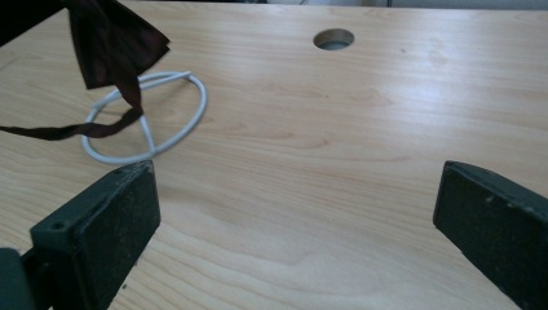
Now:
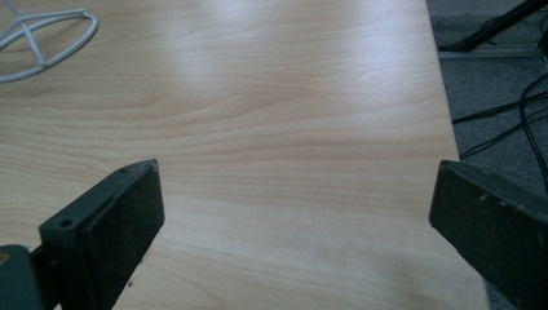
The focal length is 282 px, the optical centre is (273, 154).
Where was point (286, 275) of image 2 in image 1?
out of view
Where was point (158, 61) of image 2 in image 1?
[293, 184]
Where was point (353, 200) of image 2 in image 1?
out of view
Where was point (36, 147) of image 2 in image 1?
[163, 295]
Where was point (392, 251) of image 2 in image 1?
out of view
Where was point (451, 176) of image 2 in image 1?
on the gripper
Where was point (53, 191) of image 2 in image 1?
out of view
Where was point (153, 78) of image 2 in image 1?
[291, 213]
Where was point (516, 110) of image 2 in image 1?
out of view
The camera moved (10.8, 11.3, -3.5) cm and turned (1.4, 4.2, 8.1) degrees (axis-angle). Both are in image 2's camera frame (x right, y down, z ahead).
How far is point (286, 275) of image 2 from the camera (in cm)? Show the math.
In image 1: out of view, so can't triangulate
Depth by eye: about 12.4 cm
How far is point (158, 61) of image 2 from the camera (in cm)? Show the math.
In image 1: (293, 184)
Lens distortion: small
With the camera's turn undone = (293, 184) rotated by (-1.4, -4.2, -8.1) degrees = (277, 189)
Shift in y = 189 - 61 = 128 px
Pixels from centre = 189 - 154 = 35 px
Depth = (focal length * move down - pixels from centre * move ahead) / shift = (282 * 11.3 - 35 * (-3.5)) / 128 = (3186.6 - (-122.5)) / 128 = 3309.1 / 128 = 25.9 cm
